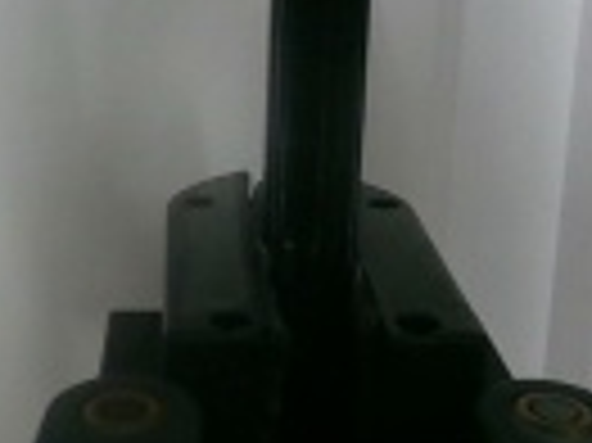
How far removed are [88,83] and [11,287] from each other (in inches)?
1.61

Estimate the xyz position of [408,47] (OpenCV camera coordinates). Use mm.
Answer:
(22, -35, 200)

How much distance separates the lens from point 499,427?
0.07 metres

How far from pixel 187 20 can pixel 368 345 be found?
0.12m

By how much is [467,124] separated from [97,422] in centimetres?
14.9

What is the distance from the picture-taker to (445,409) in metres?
0.08

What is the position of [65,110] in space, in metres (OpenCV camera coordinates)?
(-0.043, -0.020, 0.178)

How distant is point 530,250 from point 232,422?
150 mm

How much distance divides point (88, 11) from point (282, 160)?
10.5 cm

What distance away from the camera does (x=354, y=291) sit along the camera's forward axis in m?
0.09

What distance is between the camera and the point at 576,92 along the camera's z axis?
0.21m

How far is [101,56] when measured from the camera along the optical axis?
0.18 m

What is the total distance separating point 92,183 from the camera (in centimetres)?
18.2

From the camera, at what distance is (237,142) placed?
0.19 m

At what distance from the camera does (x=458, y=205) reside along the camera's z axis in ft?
0.69

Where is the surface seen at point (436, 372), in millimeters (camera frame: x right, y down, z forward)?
(11, 12, 81)

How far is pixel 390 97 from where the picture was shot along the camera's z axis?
0.20m
